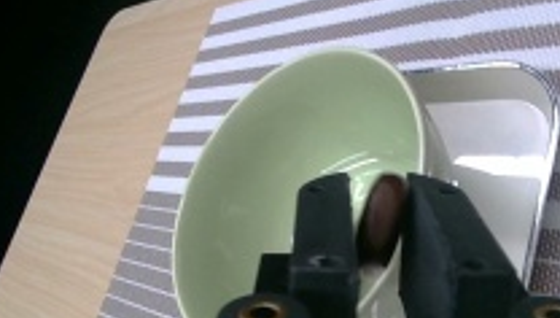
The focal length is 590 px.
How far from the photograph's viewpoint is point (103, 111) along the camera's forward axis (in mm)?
536

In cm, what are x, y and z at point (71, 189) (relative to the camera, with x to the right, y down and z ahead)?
(-17.9, 2.7, 51.6)

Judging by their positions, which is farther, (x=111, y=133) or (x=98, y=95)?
(x=98, y=95)

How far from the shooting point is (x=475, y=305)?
0.070 metres

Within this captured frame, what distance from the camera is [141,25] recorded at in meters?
0.557

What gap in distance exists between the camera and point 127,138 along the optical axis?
0.480 m

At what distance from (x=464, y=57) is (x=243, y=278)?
0.471 ft

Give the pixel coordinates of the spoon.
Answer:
[386,219]

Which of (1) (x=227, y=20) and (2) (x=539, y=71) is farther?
(1) (x=227, y=20)

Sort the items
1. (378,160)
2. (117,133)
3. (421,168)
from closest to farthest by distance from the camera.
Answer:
(421,168) < (378,160) < (117,133)

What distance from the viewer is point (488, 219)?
0.225 m

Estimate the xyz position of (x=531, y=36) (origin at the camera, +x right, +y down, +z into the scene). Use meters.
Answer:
(0.110, -0.053, 0.249)

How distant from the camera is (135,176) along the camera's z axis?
0.446 m

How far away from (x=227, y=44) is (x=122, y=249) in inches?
6.44

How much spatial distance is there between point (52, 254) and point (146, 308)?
0.163 meters

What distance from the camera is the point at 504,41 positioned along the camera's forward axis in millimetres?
259

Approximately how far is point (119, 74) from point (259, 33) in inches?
7.59

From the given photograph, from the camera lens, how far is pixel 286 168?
0.885 ft

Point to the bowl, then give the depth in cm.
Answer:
[286, 163], 26.9 cm
